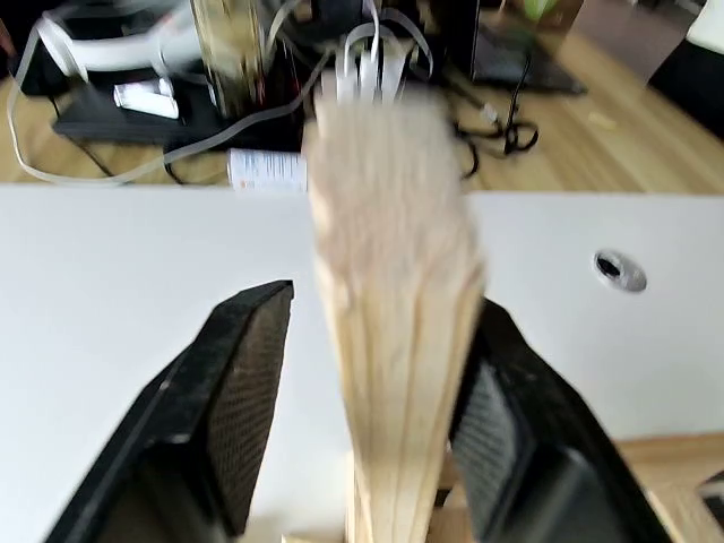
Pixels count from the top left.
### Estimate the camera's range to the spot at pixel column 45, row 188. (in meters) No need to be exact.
0.38 m.

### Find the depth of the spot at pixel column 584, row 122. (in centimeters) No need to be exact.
65 cm.

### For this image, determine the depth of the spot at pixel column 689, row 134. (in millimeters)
672 mm.

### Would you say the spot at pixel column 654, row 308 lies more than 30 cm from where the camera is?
Yes.

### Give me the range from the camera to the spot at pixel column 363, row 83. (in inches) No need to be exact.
18 in.

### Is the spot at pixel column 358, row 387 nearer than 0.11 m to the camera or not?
Yes.

